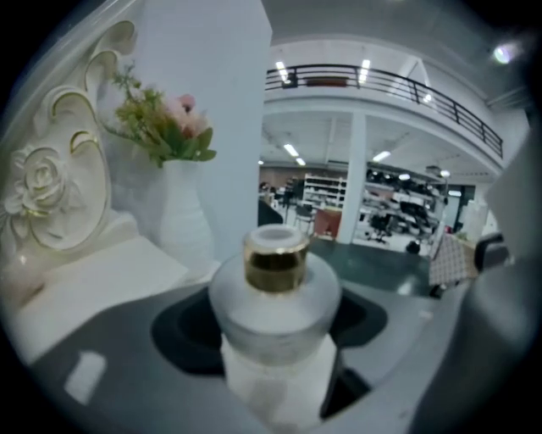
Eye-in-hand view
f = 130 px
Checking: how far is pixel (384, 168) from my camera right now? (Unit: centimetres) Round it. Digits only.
180
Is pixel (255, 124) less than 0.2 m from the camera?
no
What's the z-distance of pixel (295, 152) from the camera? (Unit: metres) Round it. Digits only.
3.94
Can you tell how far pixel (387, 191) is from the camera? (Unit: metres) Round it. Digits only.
1.86
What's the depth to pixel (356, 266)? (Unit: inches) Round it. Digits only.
65
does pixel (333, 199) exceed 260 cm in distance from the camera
yes
